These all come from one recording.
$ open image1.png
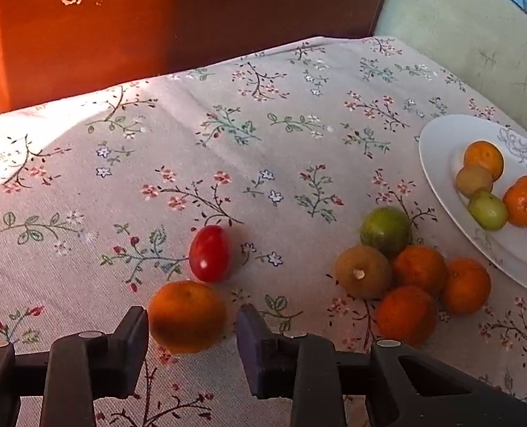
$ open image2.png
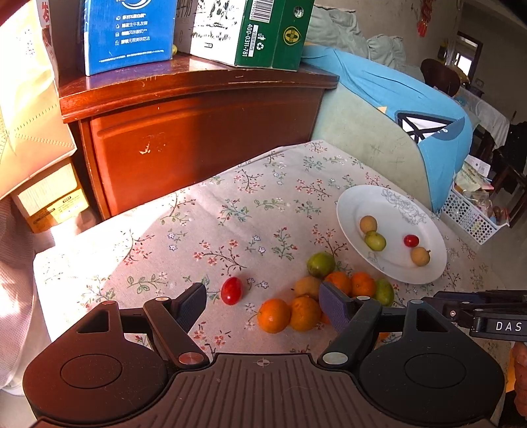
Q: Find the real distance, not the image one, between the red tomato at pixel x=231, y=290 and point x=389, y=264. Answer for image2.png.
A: 20.7 cm
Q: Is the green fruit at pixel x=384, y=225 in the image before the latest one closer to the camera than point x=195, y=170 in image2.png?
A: Yep
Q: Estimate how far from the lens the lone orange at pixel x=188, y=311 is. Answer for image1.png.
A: 14.9 cm
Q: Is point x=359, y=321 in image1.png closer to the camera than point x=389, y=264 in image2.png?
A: Yep
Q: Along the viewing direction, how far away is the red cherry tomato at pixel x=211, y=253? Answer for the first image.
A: 20.0 cm
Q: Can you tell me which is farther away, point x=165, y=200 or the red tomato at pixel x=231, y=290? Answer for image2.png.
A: Point x=165, y=200
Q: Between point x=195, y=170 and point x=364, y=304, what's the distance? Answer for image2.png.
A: 32.2 cm
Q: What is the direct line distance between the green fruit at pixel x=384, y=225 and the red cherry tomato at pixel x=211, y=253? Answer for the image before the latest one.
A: 9.9 cm
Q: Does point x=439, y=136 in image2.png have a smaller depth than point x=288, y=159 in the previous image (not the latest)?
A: Nope
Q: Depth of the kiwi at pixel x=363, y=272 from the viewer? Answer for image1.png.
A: 20.8 cm
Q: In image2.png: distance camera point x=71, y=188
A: 31.6 cm
